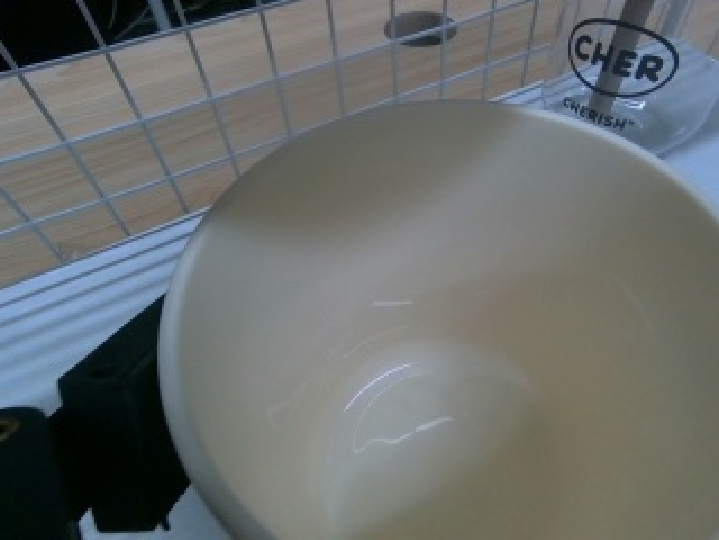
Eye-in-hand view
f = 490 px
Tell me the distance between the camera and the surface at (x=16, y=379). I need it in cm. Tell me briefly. Close to 16.9 centimetres.
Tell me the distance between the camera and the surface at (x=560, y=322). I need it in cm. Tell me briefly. Close to 10.2 centimetres.
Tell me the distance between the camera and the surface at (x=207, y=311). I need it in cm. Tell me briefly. Close to 7.8 centimetres.
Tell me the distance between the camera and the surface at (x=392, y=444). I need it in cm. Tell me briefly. Close to 11.0 centimetres.
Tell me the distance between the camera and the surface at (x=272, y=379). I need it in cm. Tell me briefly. Close to 9.6 centimetres.
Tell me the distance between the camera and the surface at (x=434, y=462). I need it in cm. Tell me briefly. Close to 10.6 centimetres.
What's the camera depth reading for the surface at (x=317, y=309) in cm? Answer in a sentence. The camera is 10.4 centimetres from the surface at (x=317, y=309).
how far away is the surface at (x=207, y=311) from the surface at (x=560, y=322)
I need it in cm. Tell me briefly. Close to 7.1 centimetres.
